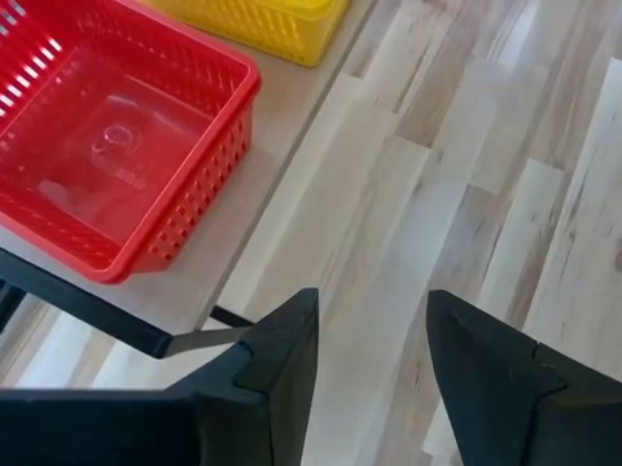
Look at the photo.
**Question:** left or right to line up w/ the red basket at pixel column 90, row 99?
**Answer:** Left

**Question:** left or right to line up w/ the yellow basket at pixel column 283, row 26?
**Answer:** Left

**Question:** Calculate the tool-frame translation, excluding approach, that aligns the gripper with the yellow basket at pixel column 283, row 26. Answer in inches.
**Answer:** Left 1.7 inches, up 3.4 inches

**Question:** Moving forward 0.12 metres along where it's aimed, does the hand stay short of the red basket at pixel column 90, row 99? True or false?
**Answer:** True

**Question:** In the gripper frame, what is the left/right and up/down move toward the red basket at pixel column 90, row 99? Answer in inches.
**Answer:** Left 6.4 inches, up 1.9 inches

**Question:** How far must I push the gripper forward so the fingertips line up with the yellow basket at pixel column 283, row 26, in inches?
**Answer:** 6.2 inches

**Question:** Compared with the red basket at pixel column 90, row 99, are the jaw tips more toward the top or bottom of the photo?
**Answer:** Bottom

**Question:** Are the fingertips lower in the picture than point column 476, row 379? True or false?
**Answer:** False

